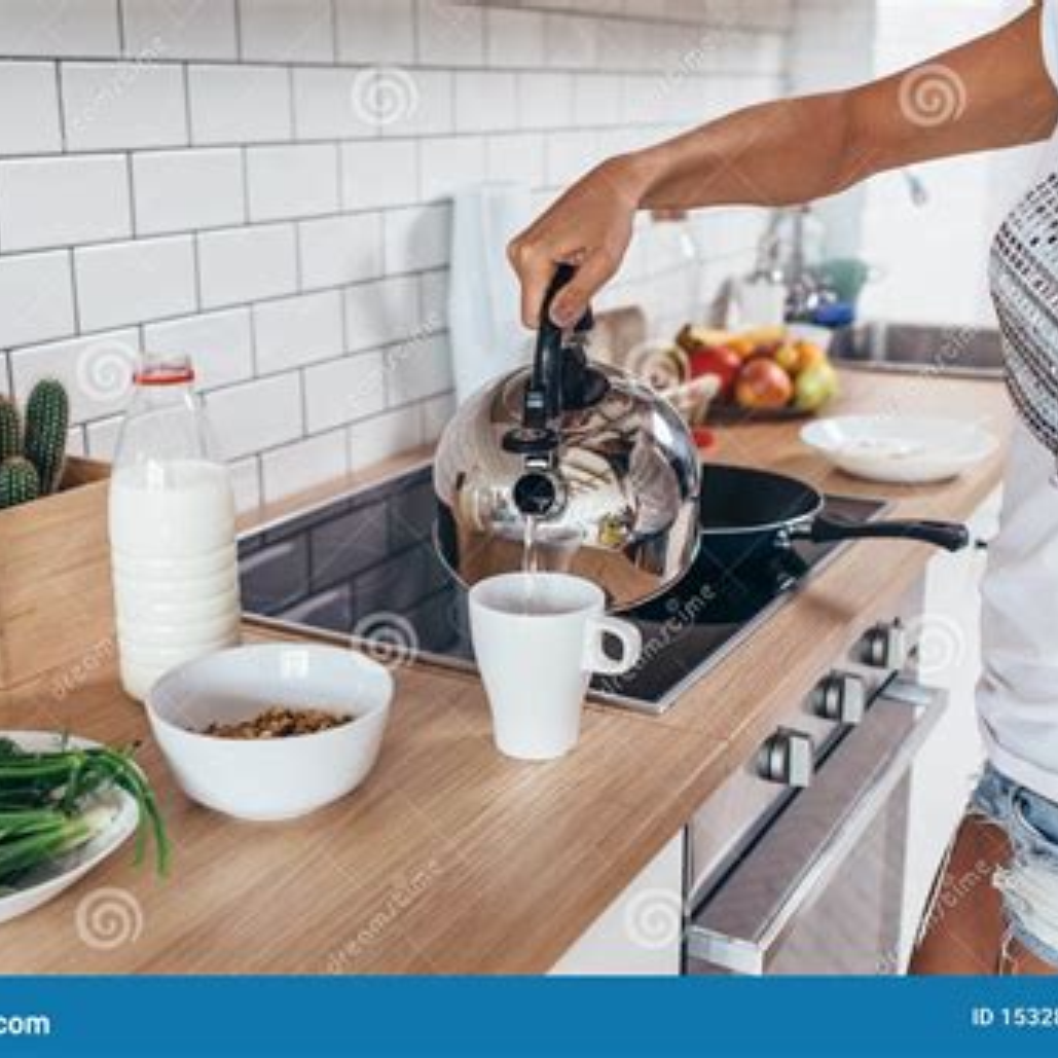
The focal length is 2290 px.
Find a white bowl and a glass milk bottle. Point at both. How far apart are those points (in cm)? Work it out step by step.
White bowl: pixel (279, 757), depth ≈ 138.4 cm
Glass milk bottle: pixel (171, 532), depth ≈ 155.9 cm
Difference across the image ≈ 16.4 cm
Depth difference = 155.9 - 138.4 = 17.5 cm
Straight-line distance = √(difference across the image² + depth difference²) = √(16.4² + 17.5²) = 24.0 cm
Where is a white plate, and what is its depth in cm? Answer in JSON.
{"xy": [35, 880], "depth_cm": 132.8}
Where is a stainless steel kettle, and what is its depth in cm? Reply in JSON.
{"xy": [569, 473], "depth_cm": 158.1}
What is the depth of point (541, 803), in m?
1.45
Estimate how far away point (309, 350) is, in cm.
210.0
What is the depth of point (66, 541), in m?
1.61
